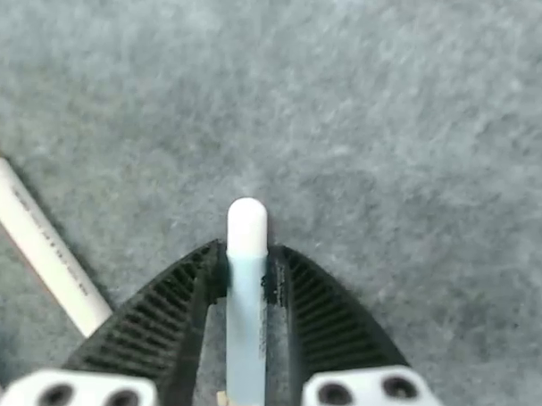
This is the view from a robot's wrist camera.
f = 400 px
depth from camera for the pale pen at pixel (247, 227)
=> Estimated at 11.3 centimeters.
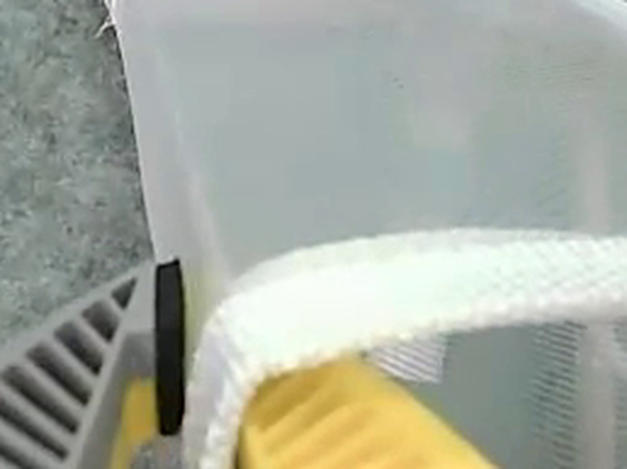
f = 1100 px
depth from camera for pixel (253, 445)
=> Estimated at 11.1 centimeters.
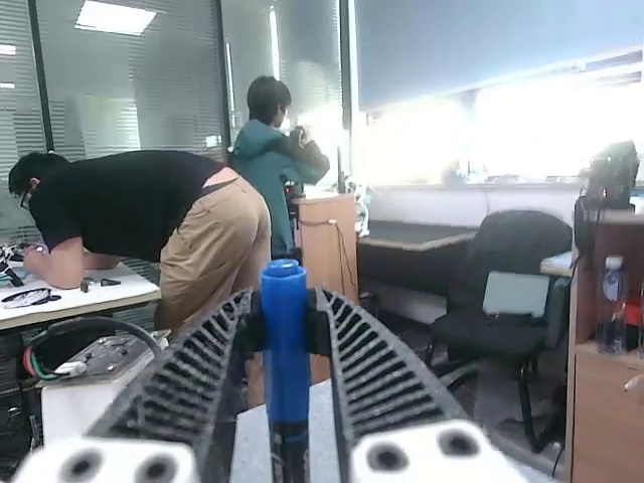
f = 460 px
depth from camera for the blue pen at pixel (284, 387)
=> Estimated at 13.8 centimeters.
